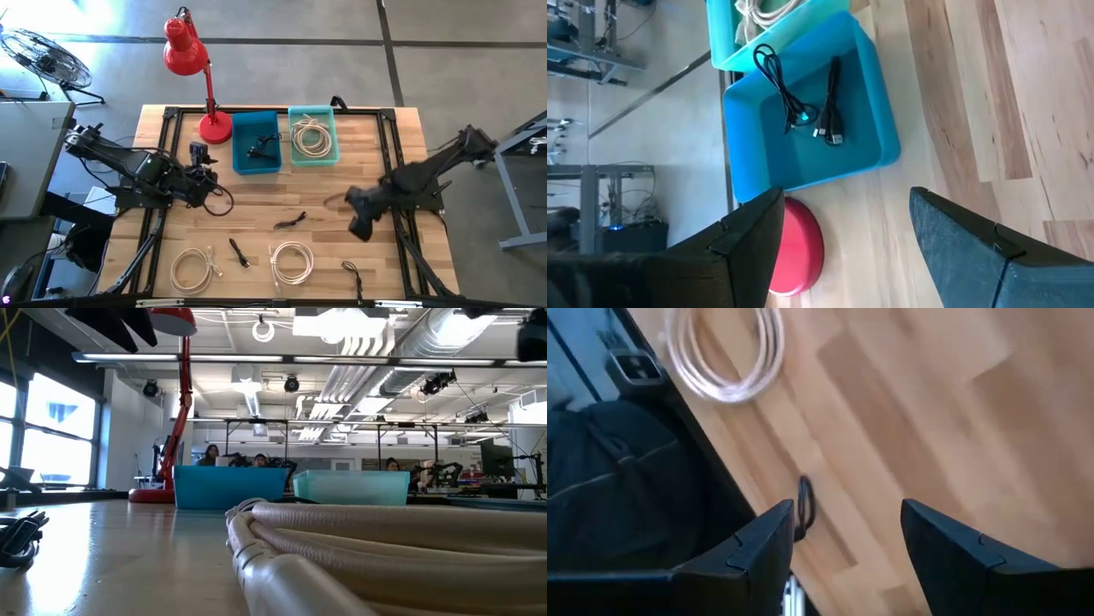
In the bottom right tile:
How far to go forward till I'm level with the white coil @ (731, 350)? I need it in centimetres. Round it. Close to 24 cm.
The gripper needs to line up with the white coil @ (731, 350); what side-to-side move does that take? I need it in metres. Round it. Around 0.12 m left.
